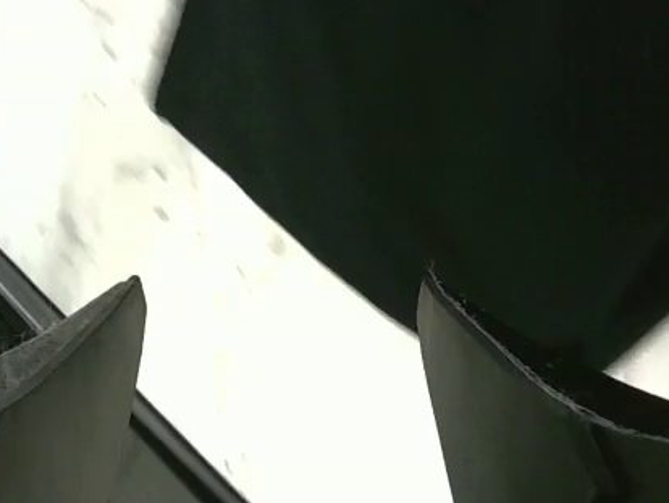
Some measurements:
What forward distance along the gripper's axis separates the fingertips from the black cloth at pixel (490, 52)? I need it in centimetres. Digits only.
10.9

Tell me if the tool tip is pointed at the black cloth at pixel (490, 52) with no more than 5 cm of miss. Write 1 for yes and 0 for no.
0

